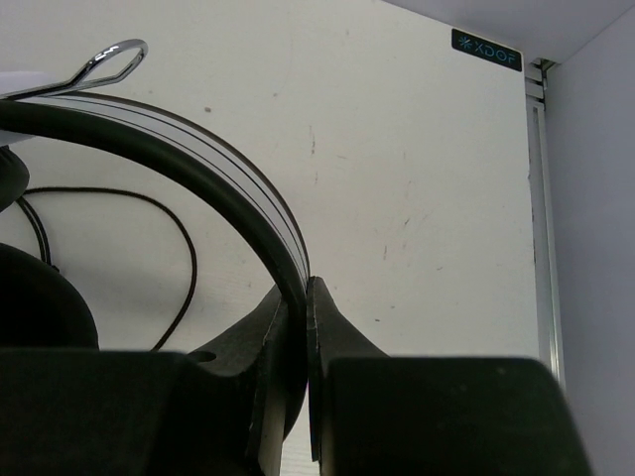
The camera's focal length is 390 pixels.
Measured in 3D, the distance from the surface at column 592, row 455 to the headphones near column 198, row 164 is 500 millimeters.
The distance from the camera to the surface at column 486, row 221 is 447 millimeters.
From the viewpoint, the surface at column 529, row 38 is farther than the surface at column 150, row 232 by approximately 178 millimeters.
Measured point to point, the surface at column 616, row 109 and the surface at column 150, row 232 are 539 millimeters apart.
